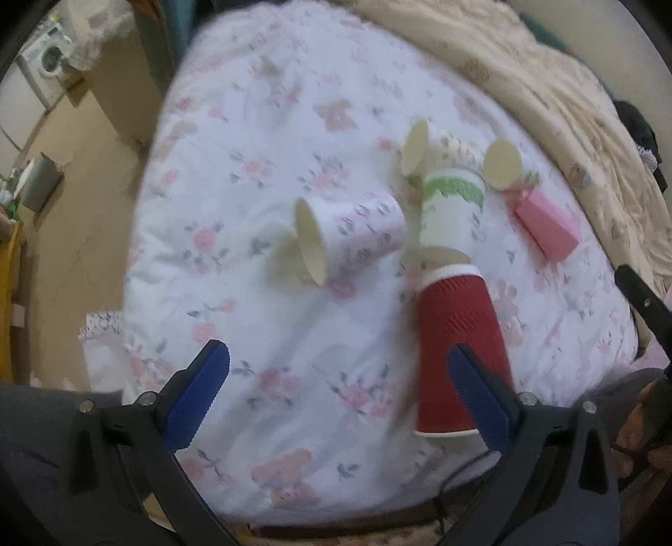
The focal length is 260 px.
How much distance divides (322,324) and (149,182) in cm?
22.3

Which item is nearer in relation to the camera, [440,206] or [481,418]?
[481,418]

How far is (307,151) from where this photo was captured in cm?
25.5

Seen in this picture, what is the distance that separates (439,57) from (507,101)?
173 millimetres

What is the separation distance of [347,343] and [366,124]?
0.255 metres

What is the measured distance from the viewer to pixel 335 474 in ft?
0.527

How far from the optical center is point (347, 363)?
19.9 cm

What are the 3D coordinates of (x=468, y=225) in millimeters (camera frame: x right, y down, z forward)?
(113, -38, 201)

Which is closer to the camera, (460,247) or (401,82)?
(460,247)

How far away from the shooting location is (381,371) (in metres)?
0.202

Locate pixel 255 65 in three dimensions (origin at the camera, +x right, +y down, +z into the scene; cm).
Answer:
(-12.4, -30.9, 28.6)

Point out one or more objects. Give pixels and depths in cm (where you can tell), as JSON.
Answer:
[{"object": "patterned paper cup", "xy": [437, 151], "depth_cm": 22.2}, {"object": "green band", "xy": [453, 189]}, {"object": "floral white quilt", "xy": [261, 303], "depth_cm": 19.9}, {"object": "smaller white paper cup", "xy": [504, 166], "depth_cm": 26.8}]

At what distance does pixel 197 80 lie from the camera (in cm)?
24.8

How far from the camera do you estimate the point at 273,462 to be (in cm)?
15.7

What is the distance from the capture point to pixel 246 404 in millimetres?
167

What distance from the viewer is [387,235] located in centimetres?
18.7

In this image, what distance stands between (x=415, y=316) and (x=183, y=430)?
8.08 inches
